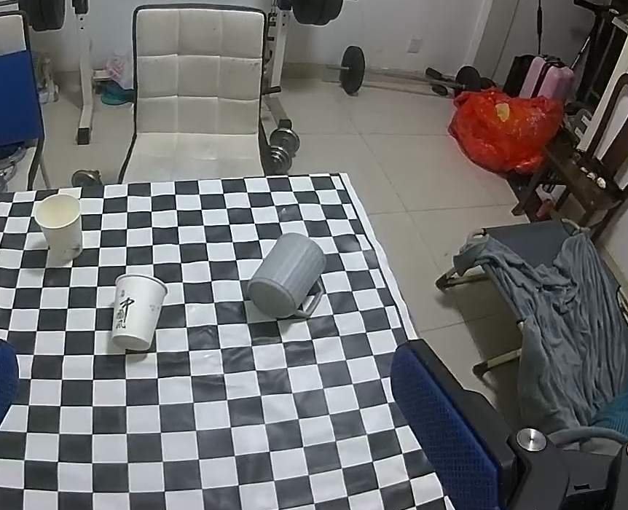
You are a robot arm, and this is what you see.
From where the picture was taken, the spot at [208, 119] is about 1370 mm away.
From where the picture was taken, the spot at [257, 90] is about 1346 mm away.
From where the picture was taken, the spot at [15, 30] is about 1042 mm away.
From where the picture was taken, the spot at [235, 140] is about 1413 mm away.
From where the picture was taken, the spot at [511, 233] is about 1670 mm away.
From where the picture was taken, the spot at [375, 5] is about 2444 mm away.
